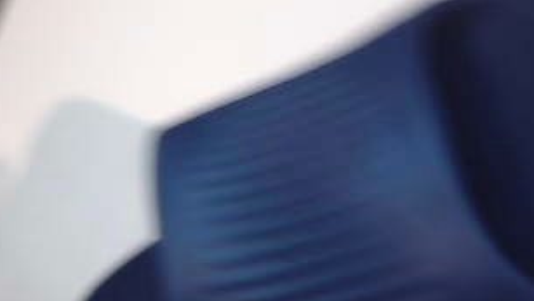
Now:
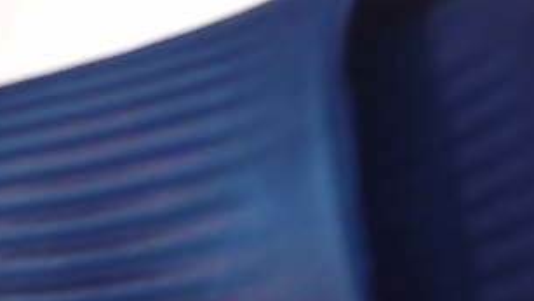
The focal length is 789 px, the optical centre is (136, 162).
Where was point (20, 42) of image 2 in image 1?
[159, 64]
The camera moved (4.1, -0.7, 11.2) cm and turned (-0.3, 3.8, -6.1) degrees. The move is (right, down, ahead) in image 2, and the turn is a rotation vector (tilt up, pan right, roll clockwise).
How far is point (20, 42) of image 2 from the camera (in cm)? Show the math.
Match in image 1: (159, 64)
Lens distortion: small
With the camera's turn undone = (159, 64) rotated by (0.3, -3.8, 6.1) degrees = (117, 60)
Shift in x = 117 - 20 = 97 px
Pixels from centre = 117 - 136 = -19 px
Depth = (focal length · move right - pixels from centre · move ahead) / shift = (789 · 4.1 - (-19) · 11.2) / 97 = (3234.9 - (-212.8)) / 97 = 3447.7 / 97 = 35.5 cm
